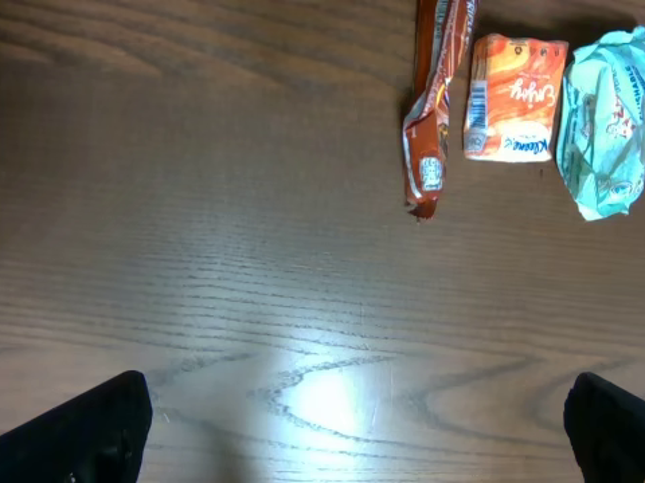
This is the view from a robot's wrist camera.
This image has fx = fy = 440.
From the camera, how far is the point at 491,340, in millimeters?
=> 323 millimeters
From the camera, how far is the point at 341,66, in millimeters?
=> 274 millimeters
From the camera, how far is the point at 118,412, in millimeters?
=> 87 millimeters
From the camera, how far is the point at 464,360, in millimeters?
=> 326 millimeters
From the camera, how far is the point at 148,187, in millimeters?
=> 285 millimeters
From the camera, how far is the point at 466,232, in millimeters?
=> 303 millimeters
